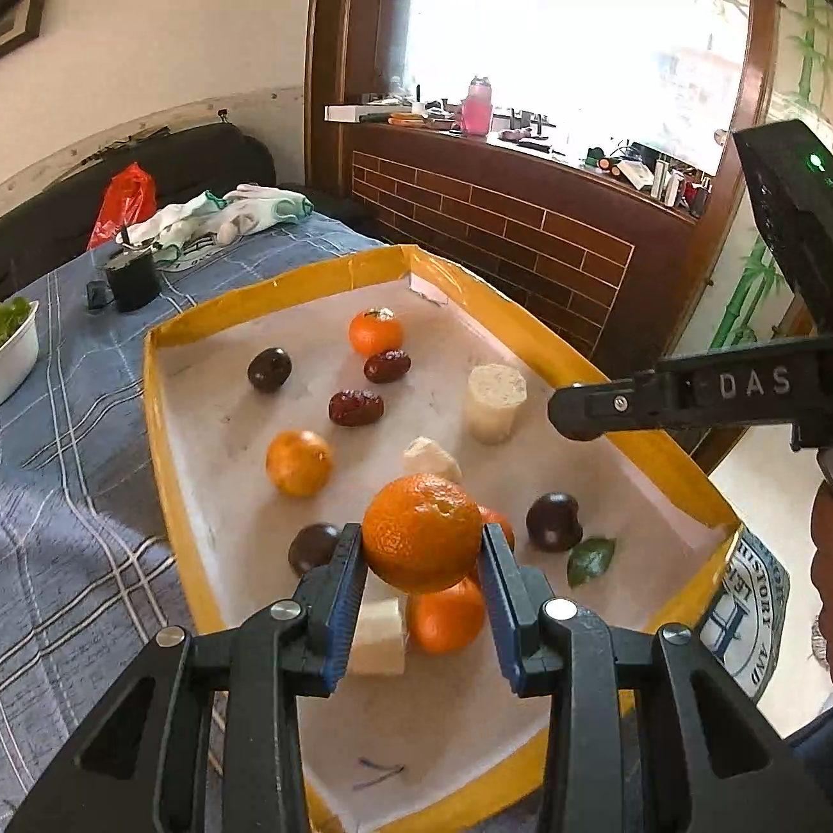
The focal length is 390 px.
Check whether the orange at (423, 527) measures more than 4.5 cm from side to side. Return a boolean. false
Depth comparison between the green leaf at (590, 559) and the yellow-rimmed tray at (469, 744): which is farther? Tell me briefly. That would be the green leaf.
please estimate depth for the black container at (131, 270)
Measure in centimeters. Tell me briefly. Somewhere near 29.4 cm.
Give the depth of the orange at (423, 527) relative to the camera. Measure in centimeters. Tell me briefly. 10.2 cm or so.
